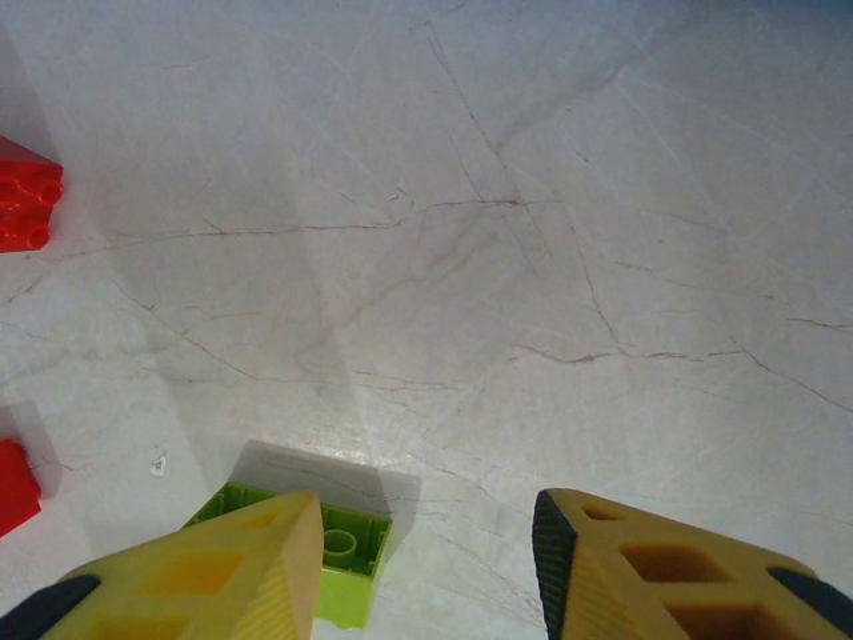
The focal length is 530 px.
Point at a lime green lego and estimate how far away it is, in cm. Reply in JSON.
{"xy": [356, 536], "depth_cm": 17.9}
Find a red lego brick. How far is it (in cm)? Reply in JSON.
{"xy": [31, 179], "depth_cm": 16.6}
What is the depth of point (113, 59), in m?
0.168
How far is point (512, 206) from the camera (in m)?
0.159
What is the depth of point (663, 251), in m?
0.155
